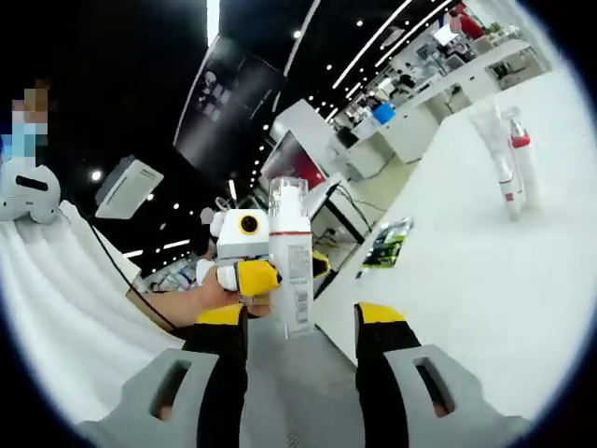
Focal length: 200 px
The depth of the green packet at [387, 244] is 0.465 metres.
The range from the camera to point [201, 304] is 0.250 metres.
From where the picture was taken, point [236, 80] is about 0.515 metres away.
From the lens, point [325, 138] is about 4.237 metres away.
Comparing point [225, 156] and point [220, 82], the more distant object is point [225, 156].
The real-world distance between the green packet at [387, 244] and point [242, 214] is approximately 0.375 metres.
Point [252, 223] is at a depth of 0.241 metres.
